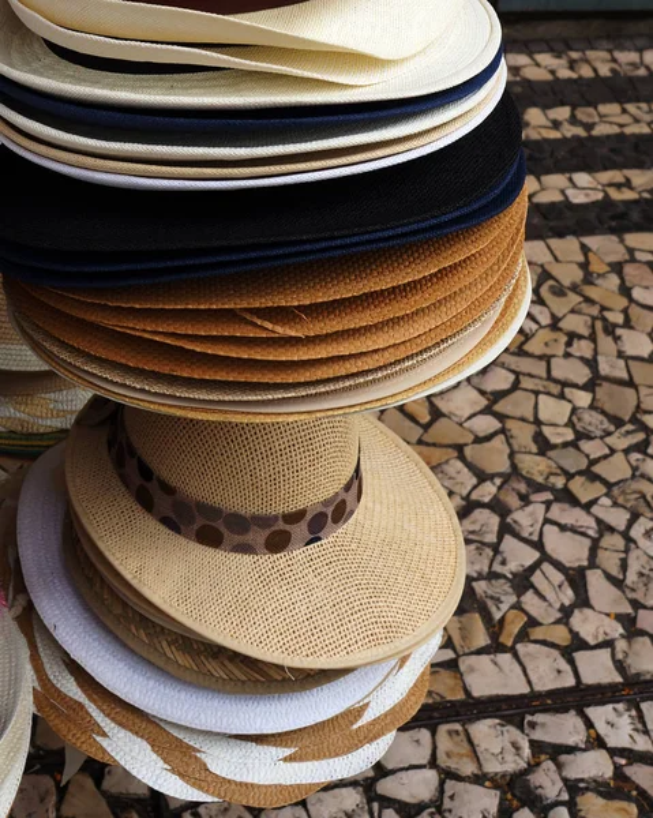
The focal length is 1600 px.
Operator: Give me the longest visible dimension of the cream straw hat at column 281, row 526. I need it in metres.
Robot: 0.3 m
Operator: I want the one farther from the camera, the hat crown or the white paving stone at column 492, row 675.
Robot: the white paving stone
